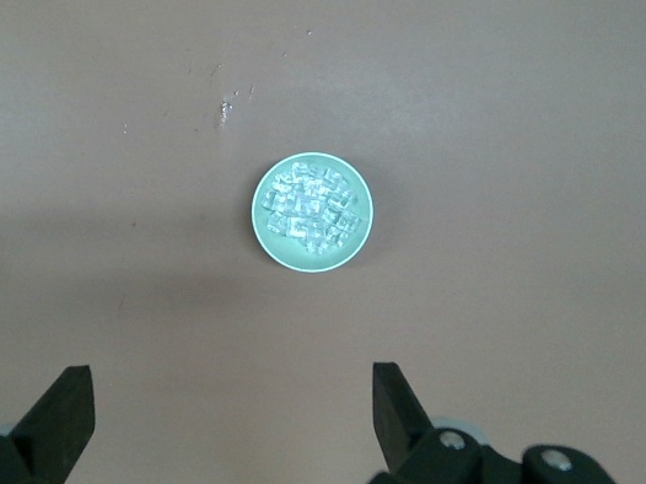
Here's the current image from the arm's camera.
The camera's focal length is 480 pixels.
<question>The bowl located at (284,249) within 70 cm of the fingers' ends? Write 1 for yes and 0 for no.</question>
<answer>1</answer>
